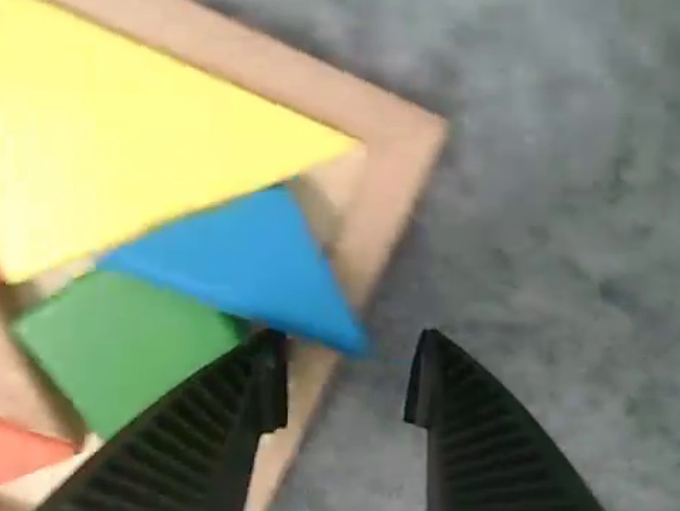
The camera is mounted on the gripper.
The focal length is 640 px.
Prompt: Taking depth into account, what's the distance between pixel (76,83) and the green square seen at (117,340) (cm)? Just the number.
Response: 4.6

Prompt: Taking 30 centimetres as the threshold, is the green square seen at (117,340) beyond it from the camera? True or false?
Response: false

Prompt: What's the straight distance from pixel (272,338) over to the blue triangle seen at (239,264) (cm)? Just the number.
Response: 1.6

Prompt: Determine the distance from pixel (342,494) to pixel (267,359). I need it in cm. Just the number.
Response: 4.6

